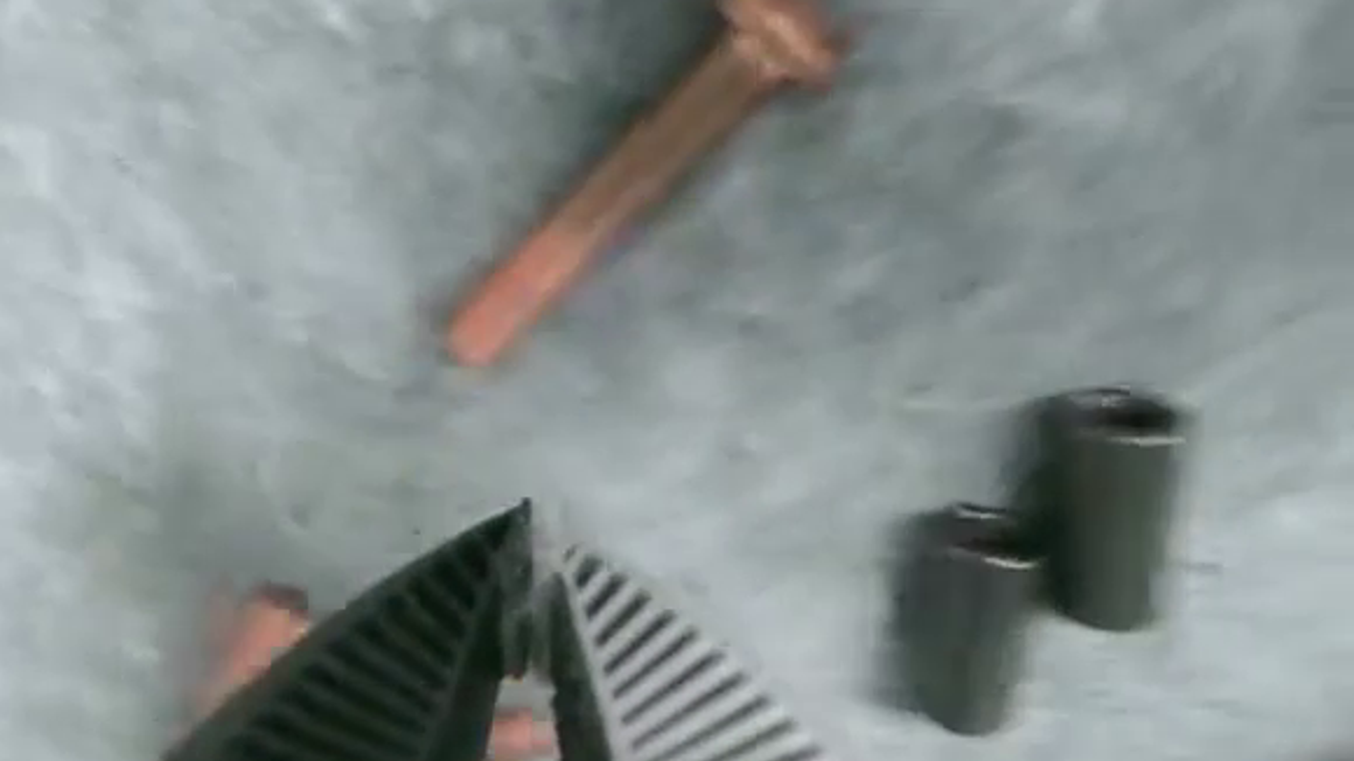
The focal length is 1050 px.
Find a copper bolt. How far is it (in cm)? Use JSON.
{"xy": [776, 40], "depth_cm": 14.6}
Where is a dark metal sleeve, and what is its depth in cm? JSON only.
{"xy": [1112, 442], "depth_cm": 16.1}
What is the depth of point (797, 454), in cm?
17.4
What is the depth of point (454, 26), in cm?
15.2
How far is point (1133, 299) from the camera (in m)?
0.159
